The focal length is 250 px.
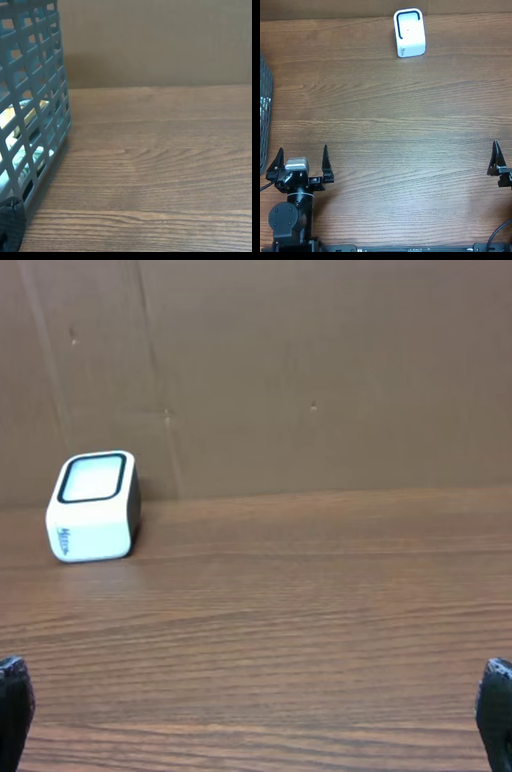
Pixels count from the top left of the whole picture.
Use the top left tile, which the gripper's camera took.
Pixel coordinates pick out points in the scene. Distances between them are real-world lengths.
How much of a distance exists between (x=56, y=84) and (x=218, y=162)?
249mm

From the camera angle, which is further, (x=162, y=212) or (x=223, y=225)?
(x=162, y=212)

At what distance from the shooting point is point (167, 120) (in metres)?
0.476

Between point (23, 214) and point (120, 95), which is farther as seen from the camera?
point (120, 95)

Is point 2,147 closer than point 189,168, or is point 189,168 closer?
point 2,147

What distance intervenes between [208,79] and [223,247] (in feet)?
1.404

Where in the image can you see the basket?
[20,73]

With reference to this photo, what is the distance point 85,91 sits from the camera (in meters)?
0.630

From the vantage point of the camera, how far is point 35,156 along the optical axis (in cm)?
29.3

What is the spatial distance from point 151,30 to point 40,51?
1.117ft

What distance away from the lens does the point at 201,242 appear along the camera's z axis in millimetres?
256

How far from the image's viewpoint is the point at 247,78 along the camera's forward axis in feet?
1.879

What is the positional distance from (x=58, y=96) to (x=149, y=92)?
0.936ft

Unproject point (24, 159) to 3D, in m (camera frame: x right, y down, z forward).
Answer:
(-0.098, 0.033, 0.261)

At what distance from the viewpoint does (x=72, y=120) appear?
0.515 metres

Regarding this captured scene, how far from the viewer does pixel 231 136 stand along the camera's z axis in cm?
40.8

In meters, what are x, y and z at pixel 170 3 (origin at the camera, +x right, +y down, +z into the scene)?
(0.094, -0.258, 0.520)

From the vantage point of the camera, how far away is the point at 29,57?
0.257 meters
